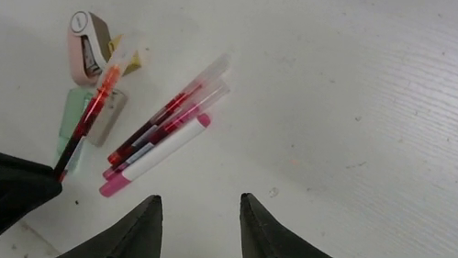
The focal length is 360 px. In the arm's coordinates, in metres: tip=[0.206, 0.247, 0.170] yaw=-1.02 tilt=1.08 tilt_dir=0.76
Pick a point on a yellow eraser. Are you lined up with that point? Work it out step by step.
Yellow eraser: pixel (135, 62)
Where the gripper would land if lowered straight down: (276, 207)
Offset right in the picture ~ -0.120 m
Offset up in the picture ~ 0.132 m
Picture right, in the arm's axes = (cos(yaw), sin(yaw)) = (cos(-1.02), sin(-1.02)) = (0.523, -0.852)
Picture up, in the arm's axes = (-sin(yaw), cos(yaw)) = (0.852, 0.523)
Move = offset right * picture right + offset up * picture up = -0.120 * (0.523, -0.852) + 0.132 * (0.852, 0.523) = (0.050, 0.171) m
Target = tip + move = (0.206, 0.247) + (0.050, 0.171) = (0.256, 0.418) m
Distance to move = sqrt(0.050**2 + 0.171**2) = 0.178 m
Lined up (within 0.02 m)? 0.178 >= 0.02, so no
